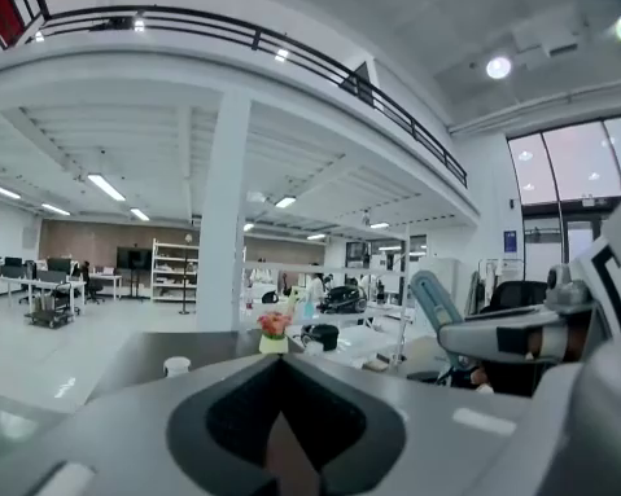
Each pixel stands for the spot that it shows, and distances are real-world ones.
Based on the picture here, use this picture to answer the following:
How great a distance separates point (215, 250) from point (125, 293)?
5640mm

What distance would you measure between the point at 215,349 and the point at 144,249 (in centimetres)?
553.4

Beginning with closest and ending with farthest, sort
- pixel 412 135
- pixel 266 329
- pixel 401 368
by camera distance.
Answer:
pixel 266 329 < pixel 401 368 < pixel 412 135

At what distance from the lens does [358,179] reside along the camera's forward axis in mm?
3028

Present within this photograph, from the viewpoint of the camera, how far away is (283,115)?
4.477ft

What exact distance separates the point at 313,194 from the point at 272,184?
0.85 meters

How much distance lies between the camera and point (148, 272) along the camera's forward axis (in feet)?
14.28

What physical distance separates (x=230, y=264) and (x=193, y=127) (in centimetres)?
169.4

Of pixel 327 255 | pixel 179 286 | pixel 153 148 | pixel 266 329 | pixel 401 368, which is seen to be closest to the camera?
pixel 266 329

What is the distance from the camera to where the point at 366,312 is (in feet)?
6.02

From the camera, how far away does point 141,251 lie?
425.7 cm

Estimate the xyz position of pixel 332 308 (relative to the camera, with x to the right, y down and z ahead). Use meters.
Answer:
(0.204, 0.541, 1.701)

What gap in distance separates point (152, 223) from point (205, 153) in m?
3.81

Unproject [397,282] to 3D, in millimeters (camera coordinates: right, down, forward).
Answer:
(2688, 1043, 5832)

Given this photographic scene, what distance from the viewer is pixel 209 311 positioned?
3.207 ft

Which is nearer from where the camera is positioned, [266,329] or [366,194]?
[266,329]

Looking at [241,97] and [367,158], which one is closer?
[241,97]

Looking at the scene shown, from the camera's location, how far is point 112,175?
2232 mm

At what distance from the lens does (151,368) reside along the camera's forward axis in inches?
17.96

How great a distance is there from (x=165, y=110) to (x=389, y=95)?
11.008ft

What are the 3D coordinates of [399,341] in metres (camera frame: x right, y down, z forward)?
(1.079, 1.075, 2.103)

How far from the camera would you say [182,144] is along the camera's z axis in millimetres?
1662

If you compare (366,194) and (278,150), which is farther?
(366,194)
